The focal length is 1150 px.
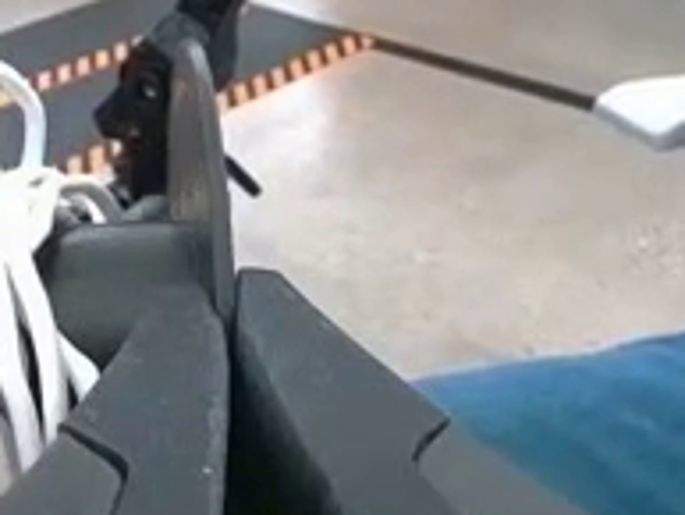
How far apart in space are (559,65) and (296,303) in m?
2.867

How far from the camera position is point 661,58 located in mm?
2852

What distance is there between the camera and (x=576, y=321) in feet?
6.629

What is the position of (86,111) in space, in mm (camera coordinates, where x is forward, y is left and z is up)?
(2824, 643, 364)

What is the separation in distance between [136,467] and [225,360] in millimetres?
18

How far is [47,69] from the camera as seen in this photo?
3101 millimetres

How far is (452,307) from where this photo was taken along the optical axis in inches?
81.42

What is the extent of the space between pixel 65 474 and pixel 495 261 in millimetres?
2130

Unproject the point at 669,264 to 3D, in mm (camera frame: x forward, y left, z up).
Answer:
(2138, -549, -5)

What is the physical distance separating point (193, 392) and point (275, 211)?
2304 mm

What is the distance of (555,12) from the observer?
3.168m

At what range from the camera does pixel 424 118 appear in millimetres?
2697

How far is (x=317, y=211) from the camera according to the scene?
2364mm

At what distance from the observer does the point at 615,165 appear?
2.442m

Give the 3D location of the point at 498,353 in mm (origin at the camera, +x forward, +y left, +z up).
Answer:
(1955, -239, -149)

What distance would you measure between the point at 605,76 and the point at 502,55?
0.886ft

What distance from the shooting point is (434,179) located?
2449mm
